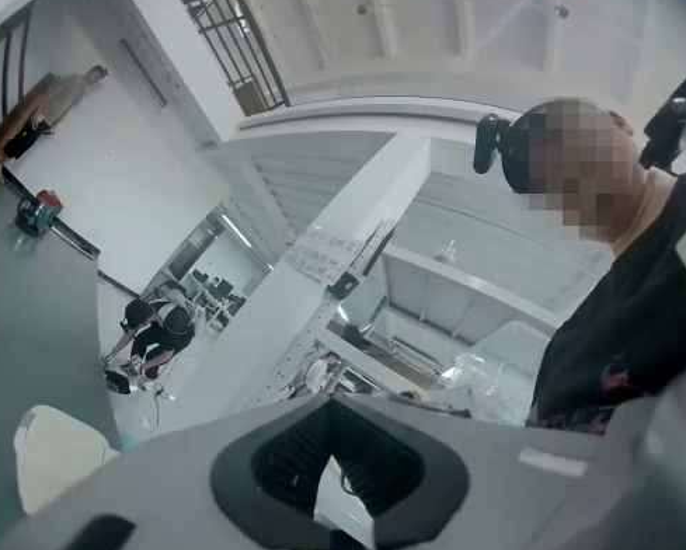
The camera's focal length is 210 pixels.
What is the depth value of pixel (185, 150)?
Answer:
2.71m
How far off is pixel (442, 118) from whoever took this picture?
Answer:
1.26m
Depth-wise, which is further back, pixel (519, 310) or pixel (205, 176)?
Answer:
Pixel (205, 176)
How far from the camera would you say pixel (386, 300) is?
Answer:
1.32m
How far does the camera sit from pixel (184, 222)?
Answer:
3.20m
